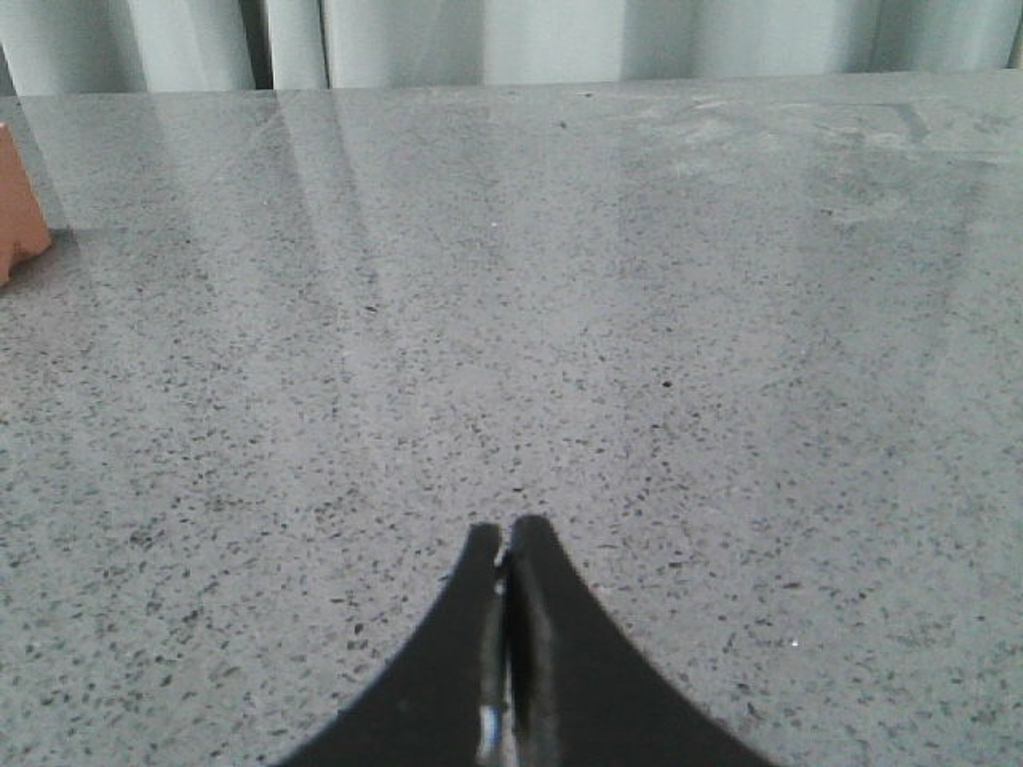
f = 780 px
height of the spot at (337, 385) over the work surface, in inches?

approximately 0 in

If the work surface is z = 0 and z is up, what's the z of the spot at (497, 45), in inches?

approximately 1 in

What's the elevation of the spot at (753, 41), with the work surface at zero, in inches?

approximately 1 in

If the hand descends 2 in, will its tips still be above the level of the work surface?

yes

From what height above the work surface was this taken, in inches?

approximately 6 in

